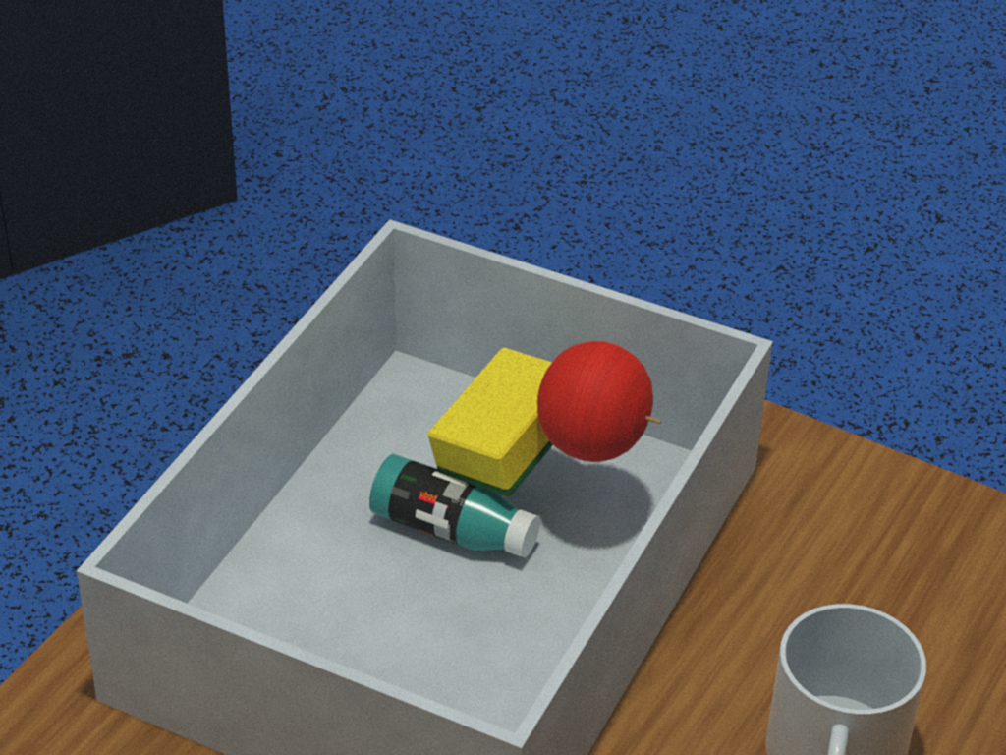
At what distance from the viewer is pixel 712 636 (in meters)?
1.440

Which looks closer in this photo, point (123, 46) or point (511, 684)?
point (511, 684)

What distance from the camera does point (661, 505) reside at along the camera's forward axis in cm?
136.1

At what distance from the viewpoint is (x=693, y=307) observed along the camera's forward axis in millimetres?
2919

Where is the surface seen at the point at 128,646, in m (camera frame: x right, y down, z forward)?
(-0.232, 0.166, 1.332)

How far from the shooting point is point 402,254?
1585 mm

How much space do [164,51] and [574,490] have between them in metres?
1.500

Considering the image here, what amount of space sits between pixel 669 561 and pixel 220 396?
4.719 feet

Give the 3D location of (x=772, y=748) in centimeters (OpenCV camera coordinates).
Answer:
(16.9, 23.3, 135.0)

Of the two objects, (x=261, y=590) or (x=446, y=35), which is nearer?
(x=261, y=590)

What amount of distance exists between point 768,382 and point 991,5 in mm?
1052

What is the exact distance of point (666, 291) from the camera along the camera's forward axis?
2.944 meters

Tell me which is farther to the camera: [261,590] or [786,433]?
[786,433]

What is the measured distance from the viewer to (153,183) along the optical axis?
297.5 centimetres

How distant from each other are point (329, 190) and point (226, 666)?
186.2 cm

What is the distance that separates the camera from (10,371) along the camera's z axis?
9.152 feet

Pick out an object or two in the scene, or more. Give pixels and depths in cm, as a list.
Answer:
- bottle [450, 508]: 146.7 cm

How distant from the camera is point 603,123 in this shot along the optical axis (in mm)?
3245
